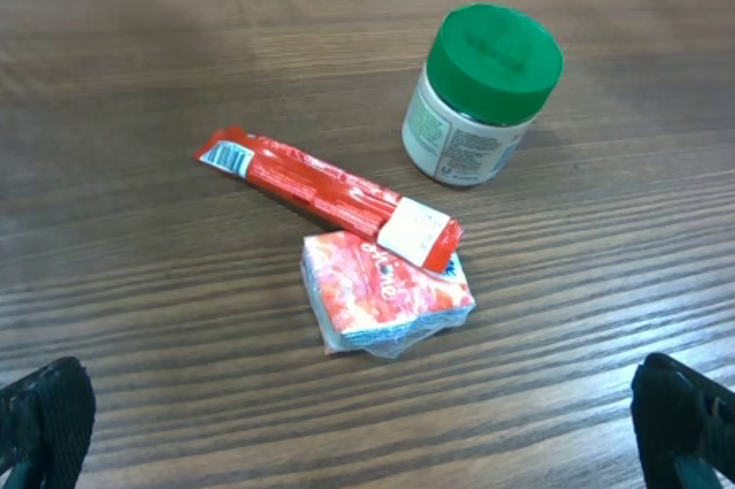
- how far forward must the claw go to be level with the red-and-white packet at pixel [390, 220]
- Close to 151 mm.
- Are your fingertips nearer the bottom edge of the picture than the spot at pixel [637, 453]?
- No.
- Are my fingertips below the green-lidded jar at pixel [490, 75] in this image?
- Yes.
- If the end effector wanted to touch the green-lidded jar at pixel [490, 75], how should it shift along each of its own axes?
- Travel 60 mm right, 15 mm up and 181 mm forward.
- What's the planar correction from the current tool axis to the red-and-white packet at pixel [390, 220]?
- To center the red-and-white packet at pixel [390, 220] on the tool axis, the gripper moves 12 mm right and 47 mm down.
